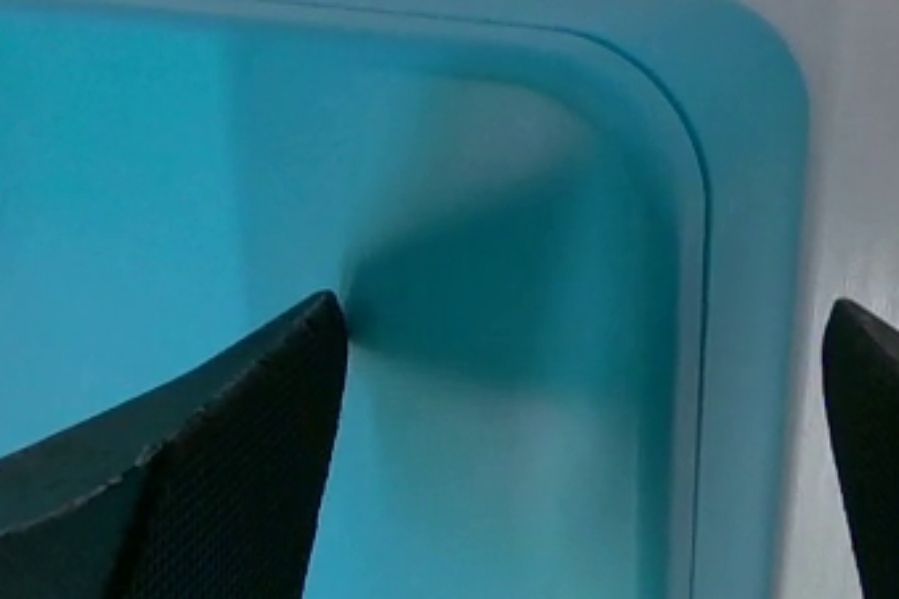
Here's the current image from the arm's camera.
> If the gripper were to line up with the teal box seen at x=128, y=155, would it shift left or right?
Left.
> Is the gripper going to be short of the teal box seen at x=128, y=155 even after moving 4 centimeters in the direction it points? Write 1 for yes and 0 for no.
0
